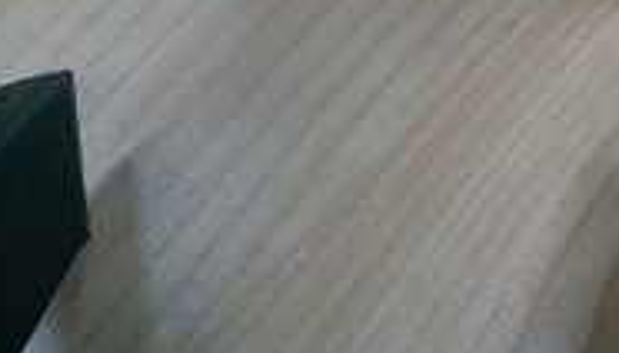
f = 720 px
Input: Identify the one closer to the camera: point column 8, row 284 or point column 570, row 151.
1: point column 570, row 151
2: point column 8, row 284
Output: 2
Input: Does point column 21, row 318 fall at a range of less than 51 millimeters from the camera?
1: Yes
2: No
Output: 2
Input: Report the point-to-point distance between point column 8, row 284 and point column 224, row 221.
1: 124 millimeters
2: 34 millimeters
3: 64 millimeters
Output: 2
